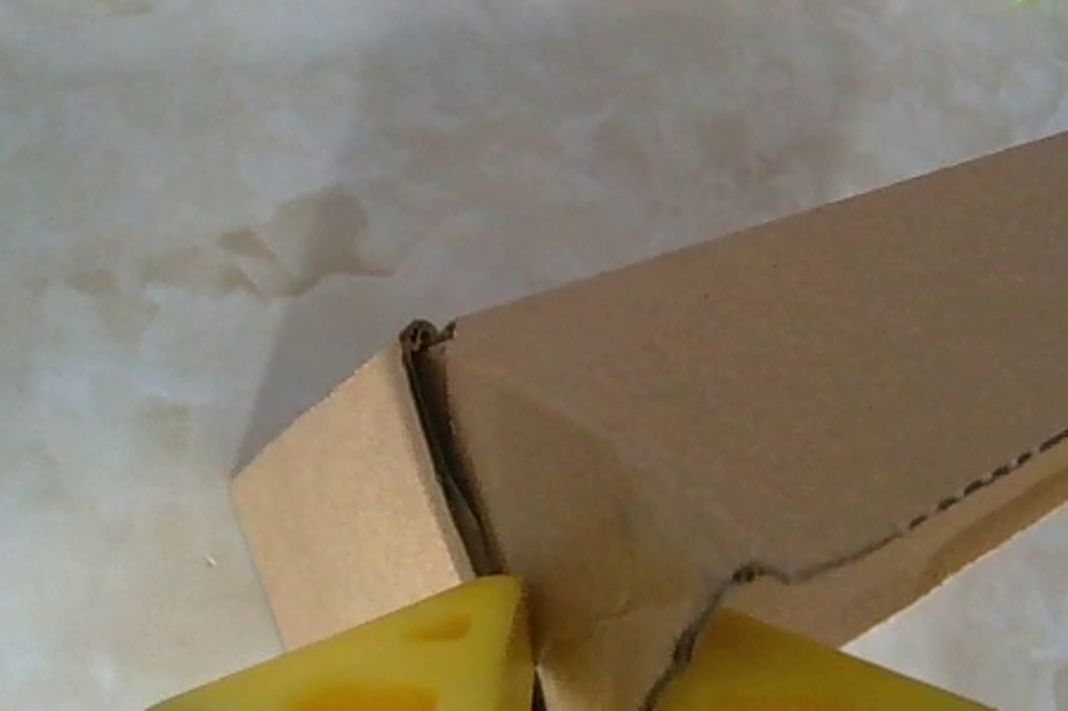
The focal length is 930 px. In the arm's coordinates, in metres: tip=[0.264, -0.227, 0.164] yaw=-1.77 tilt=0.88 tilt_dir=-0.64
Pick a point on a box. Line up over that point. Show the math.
Box: at (792, 419)
Where the gripper would land: (571, 630)
Gap right in the image ~ 0.008 m
Gap up in the image ~ 0.019 m
Image right, in the arm's axes = (cos(yaw), sin(yaw)) = (cos(-1.77), sin(-1.77)) = (-0.198, -0.980)
Image up, in the arm's axes = (-sin(yaw), cos(yaw)) = (0.980, -0.198)
Move = gap right * image right + gap up * image up = 0.008 * (-0.198, -0.980) + 0.019 * (0.980, -0.198) = (0.017, -0.012) m
New position = tip + move = (0.264, -0.227) + (0.017, -0.012) = (0.281, -0.239) m
Distance to move = sqrt(0.017**2 + (-0.012)**2) = 0.021 m
Lined up before moving (within 0.02 m)? 0.021 >= 0.02, so no
